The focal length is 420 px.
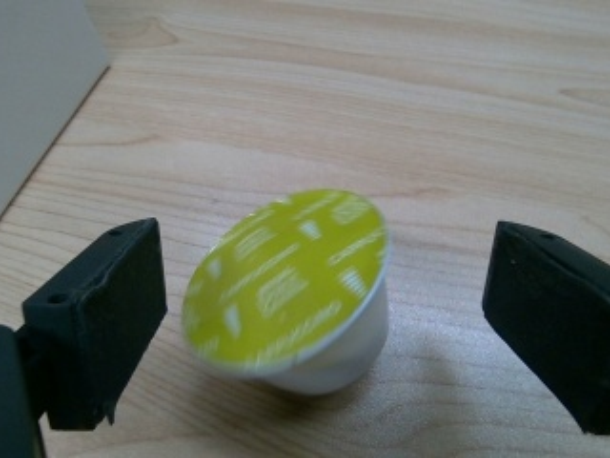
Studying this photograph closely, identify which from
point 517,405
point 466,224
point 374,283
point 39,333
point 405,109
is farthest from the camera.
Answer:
point 405,109

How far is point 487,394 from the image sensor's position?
114 mm

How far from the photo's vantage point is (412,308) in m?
0.13

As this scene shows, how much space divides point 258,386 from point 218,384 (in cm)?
1.1

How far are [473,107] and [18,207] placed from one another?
0.18 m

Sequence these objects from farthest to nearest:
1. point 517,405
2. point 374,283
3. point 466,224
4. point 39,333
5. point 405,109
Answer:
point 405,109 > point 466,224 > point 517,405 > point 374,283 > point 39,333

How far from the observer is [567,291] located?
0.07 m

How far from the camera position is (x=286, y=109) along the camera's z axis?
0.564 feet

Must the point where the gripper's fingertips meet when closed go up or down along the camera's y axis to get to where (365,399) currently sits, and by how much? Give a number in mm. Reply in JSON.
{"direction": "down", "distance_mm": 40}

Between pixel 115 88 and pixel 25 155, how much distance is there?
5.0 cm

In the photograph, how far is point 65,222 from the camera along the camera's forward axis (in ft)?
0.48

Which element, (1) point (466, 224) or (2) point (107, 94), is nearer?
(1) point (466, 224)

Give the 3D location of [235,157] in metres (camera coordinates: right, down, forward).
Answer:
(-0.027, -0.028, 0.159)

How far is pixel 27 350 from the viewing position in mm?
63

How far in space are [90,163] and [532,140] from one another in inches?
6.76

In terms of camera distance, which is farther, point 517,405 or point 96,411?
point 517,405

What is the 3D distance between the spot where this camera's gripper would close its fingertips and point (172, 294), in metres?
0.05

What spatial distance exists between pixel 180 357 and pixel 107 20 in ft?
0.60

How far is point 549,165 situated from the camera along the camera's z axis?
15.4 centimetres

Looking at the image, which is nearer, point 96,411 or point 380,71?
point 96,411

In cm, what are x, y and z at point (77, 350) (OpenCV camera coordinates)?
(-3.5, 1.9, 6.3)

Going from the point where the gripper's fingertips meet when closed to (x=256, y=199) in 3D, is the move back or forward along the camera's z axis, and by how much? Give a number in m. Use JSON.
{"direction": "forward", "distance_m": 0.037}

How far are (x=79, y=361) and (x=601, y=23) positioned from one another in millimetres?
246

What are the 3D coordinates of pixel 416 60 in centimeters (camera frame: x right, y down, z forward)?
(5.0, -7.5, 18.6)

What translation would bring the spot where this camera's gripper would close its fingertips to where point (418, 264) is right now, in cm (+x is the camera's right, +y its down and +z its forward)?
(3.2, 0.5, 2.2)

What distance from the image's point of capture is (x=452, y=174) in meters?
0.15

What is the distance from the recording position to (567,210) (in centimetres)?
14.4
